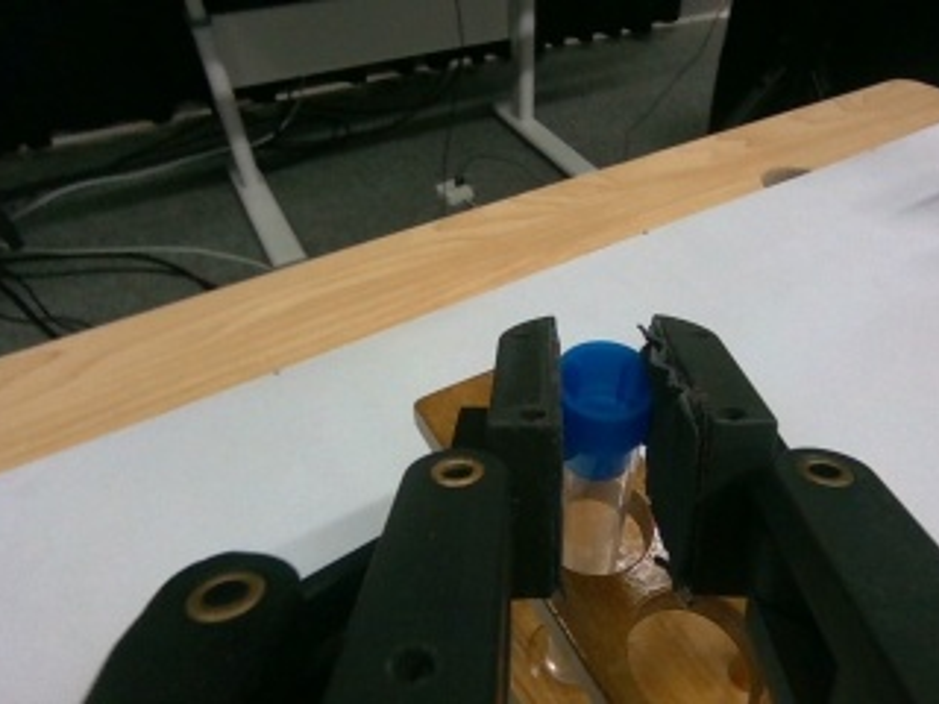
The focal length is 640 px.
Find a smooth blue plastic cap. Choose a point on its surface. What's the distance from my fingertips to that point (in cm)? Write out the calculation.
Where the fingertips would meet: pixel (601, 390), depth ≈ 11.2 cm
Smooth blue plastic cap: pixel (605, 388), depth ≈ 8.9 cm
Forward = object depth − fingertip depth = 8.9 − 11.2 = -2.3 cm
Right of the fingertips ≈ -0.2 cm
Down from the fingertips ≈ -0.2 cm
Distance = √(forward² + right² + down²) = √((-2.3)² + (-0.2)² + (-0.2)²) = 2.3 cm
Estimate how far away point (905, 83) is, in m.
0.567
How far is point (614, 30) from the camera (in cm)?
232.3
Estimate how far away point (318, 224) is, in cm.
143.6
